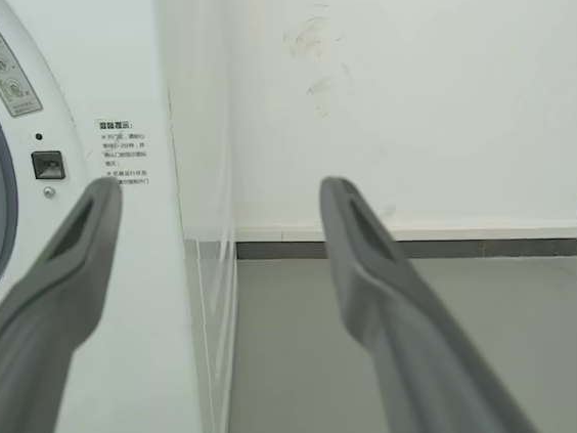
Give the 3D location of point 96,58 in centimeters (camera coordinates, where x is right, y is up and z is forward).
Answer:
(-11.9, 9.8, 29.6)

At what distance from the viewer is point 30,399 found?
66 millimetres

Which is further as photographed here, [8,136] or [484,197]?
[484,197]

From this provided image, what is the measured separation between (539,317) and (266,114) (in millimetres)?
601

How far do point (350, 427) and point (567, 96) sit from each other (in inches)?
27.08

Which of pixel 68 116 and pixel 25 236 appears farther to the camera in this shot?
pixel 25 236

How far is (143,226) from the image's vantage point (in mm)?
357

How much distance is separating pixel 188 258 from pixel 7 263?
15.5 cm

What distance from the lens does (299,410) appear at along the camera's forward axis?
0.777m

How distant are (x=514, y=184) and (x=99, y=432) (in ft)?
2.876

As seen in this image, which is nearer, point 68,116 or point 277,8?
point 68,116

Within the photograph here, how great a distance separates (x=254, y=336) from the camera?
0.912 metres

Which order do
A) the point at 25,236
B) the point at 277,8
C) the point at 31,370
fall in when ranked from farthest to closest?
the point at 277,8
the point at 25,236
the point at 31,370

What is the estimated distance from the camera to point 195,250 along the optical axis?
0.420m

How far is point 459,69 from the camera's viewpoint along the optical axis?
36.54 inches

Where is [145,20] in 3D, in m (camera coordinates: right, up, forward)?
(-0.085, 0.118, 0.287)

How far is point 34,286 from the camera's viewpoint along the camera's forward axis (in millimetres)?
78

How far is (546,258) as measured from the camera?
44.12 inches

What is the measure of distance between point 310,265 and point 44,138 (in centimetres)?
80.5

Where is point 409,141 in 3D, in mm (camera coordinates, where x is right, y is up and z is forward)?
(227, 144, 993)

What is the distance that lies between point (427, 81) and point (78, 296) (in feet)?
3.077

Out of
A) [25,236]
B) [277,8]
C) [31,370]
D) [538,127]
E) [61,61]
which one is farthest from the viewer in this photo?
[538,127]

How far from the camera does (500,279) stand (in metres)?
1.057
